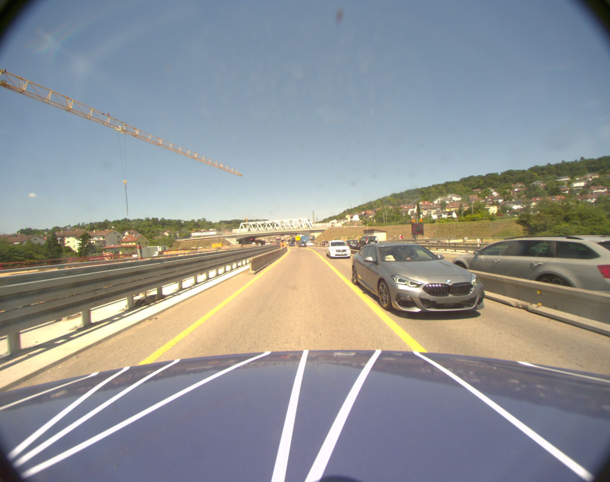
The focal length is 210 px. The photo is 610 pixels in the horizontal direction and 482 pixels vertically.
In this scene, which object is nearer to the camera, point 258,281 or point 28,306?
point 28,306

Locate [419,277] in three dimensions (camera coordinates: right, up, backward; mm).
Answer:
(2612, -778, -4953)

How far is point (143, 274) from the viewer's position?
5101mm

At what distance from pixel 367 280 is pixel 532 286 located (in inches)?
144

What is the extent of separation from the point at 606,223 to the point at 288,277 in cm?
11848

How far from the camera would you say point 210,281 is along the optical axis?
914 cm

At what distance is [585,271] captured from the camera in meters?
4.03

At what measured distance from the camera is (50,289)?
341 centimetres

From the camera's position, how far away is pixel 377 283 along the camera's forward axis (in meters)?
5.13

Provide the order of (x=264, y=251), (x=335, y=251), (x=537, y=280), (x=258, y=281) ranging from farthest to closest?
(x=264, y=251) > (x=335, y=251) > (x=258, y=281) > (x=537, y=280)

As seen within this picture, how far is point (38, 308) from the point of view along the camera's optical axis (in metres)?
3.07

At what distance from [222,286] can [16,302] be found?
18.2ft

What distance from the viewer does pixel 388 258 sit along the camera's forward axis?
7318 mm

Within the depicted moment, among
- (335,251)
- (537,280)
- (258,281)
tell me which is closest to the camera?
(537,280)

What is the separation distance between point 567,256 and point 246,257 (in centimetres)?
1331

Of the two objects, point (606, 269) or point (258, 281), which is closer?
point (606, 269)

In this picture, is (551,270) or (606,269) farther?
(551,270)

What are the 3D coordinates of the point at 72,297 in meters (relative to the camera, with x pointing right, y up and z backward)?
(-3.90, -0.90, -3.57)

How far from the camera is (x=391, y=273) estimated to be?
16.9 feet

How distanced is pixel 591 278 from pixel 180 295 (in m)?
9.72

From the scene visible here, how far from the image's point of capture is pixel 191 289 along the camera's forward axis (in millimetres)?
7718

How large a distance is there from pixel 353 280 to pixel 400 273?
2.34m

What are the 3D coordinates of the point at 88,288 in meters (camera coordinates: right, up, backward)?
(-3.86, -0.80, -3.80)
